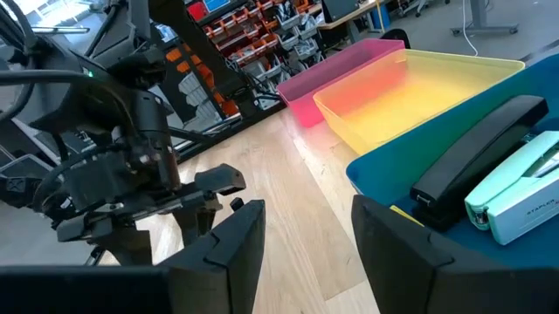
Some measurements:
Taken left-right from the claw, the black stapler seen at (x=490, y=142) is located 18 cm right.
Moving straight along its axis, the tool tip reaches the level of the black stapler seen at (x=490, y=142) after 14 cm.
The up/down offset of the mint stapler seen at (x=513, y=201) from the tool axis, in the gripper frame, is 5 cm down.
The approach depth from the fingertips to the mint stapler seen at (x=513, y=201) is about 9 cm.
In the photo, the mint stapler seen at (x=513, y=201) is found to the right of the gripper.
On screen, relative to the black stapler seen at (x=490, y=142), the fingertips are lower.
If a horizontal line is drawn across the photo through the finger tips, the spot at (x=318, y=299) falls below it.
